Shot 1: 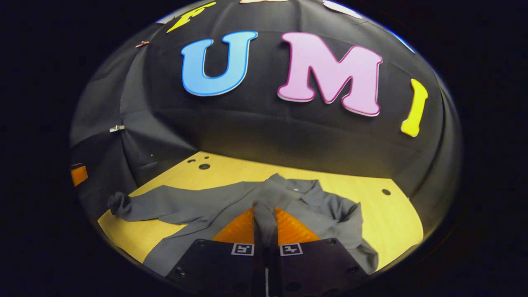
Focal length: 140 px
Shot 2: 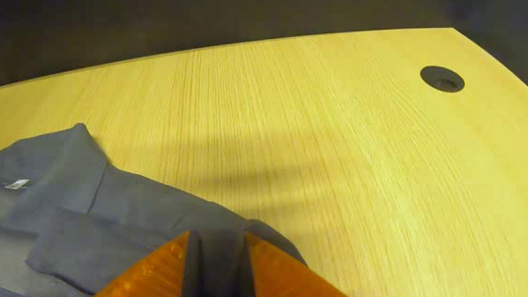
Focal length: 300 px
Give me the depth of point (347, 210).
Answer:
18.2 centimetres.
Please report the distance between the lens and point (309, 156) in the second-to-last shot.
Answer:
51.0 centimetres.
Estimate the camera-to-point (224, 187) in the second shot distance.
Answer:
20.4 centimetres.
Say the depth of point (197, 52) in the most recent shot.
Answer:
32.9 centimetres.
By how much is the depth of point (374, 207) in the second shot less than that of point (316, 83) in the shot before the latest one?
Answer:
14.9 centimetres.
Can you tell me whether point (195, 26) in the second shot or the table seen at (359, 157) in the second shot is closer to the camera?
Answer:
The table seen at (359, 157) in the second shot.
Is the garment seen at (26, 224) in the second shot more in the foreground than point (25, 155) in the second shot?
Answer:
Yes.
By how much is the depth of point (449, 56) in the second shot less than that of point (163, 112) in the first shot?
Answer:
17.7 centimetres.
